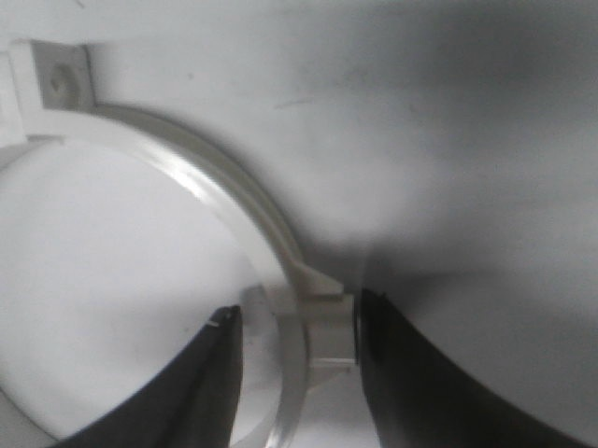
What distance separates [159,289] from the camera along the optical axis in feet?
0.452

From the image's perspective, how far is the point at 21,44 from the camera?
0.108 metres

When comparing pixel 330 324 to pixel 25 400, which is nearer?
pixel 330 324

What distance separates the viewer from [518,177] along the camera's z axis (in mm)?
115

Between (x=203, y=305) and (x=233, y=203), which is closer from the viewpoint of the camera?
(x=233, y=203)

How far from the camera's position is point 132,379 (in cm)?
14.6

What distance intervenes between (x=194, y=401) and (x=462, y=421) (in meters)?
0.040

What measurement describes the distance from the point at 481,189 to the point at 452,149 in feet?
0.041

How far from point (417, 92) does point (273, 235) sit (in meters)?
0.050

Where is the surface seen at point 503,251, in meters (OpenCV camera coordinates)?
(0.053, 0.010, 0.119)

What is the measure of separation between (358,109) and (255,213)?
37mm

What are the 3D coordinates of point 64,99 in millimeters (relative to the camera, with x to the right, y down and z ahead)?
(-59, -29, 118)

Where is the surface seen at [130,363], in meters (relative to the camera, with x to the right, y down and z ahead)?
(-0.052, 0.047, 0.145)

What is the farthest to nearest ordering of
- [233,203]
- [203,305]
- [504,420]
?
[203,305] → [233,203] → [504,420]

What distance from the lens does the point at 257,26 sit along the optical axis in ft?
0.380

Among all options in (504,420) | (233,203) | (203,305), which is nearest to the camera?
(504,420)

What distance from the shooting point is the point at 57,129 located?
0.359 ft

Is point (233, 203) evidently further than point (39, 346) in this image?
No

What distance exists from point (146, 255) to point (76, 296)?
0.091ft

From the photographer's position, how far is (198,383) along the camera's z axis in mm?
79

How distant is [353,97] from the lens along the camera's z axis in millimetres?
116

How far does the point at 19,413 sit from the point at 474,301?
0.149 m

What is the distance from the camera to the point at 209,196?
109mm
